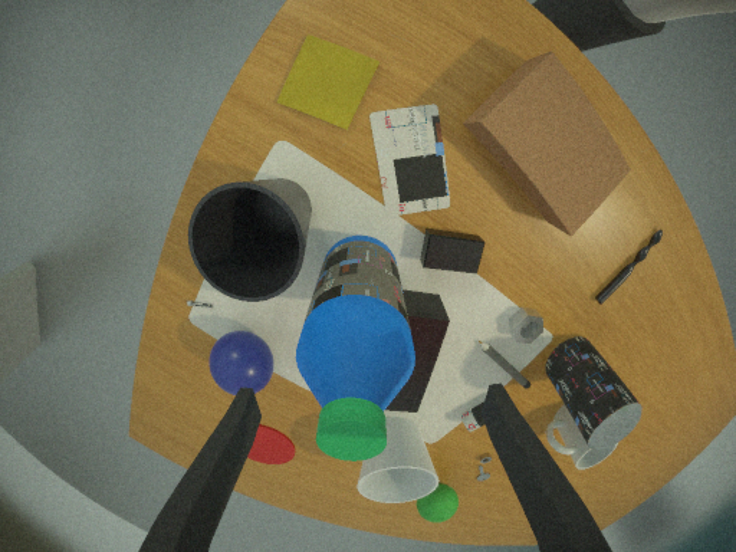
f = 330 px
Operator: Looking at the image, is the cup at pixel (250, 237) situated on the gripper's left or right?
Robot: left
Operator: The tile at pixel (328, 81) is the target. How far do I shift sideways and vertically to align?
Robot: left by 31 millimetres and up by 153 millimetres
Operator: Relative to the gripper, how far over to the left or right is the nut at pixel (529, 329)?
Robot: right by 167 millimetres
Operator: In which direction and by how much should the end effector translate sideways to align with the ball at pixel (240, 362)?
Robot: left by 112 millimetres
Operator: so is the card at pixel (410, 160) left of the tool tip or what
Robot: no
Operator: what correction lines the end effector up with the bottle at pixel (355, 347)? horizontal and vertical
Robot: left by 7 millimetres and up by 17 millimetres
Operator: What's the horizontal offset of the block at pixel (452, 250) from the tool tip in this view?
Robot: right by 67 millimetres
